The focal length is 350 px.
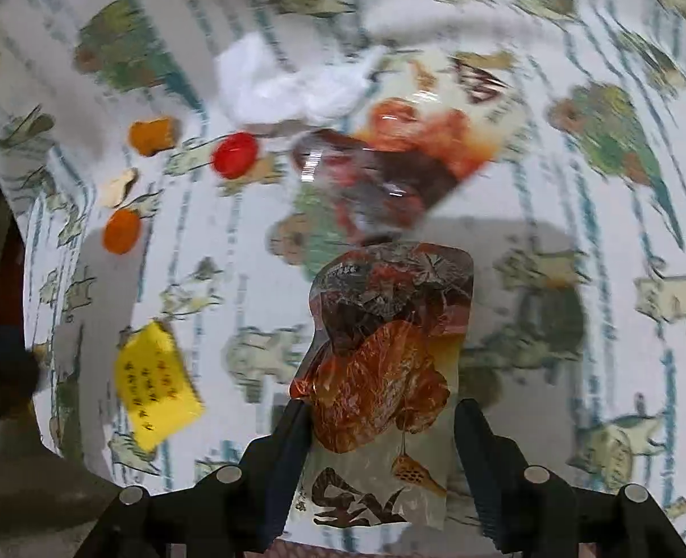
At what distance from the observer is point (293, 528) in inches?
5.10

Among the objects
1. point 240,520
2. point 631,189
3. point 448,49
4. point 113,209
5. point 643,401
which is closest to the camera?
point 240,520

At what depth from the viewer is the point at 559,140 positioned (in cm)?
14.6

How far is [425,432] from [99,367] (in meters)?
0.212

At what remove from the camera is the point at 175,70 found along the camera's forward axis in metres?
0.179

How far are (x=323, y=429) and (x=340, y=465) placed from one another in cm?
1.4

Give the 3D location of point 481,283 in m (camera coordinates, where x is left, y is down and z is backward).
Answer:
(-0.058, 0.001, -0.138)

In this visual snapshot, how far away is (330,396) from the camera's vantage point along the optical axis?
114mm

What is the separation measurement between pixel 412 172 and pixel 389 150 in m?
0.017

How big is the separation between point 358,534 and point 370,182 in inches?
6.24

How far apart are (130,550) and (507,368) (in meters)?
0.138

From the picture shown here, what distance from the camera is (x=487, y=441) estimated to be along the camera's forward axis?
0.276 ft

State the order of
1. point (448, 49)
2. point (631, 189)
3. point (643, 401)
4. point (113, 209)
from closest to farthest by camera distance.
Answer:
point (643, 401) → point (631, 189) → point (448, 49) → point (113, 209)

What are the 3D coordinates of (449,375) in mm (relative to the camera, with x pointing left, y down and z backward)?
(-38, 34, -117)

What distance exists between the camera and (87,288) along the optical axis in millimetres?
214

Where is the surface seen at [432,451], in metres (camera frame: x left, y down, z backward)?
(-0.031, 0.061, -0.111)

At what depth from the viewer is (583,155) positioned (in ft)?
0.459

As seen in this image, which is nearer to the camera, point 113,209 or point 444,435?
point 444,435

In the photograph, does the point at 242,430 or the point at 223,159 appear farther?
the point at 223,159

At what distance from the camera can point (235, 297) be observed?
0.557ft

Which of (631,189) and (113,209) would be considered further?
(113,209)

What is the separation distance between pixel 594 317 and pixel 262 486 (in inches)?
5.49

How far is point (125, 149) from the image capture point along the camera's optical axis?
229 mm
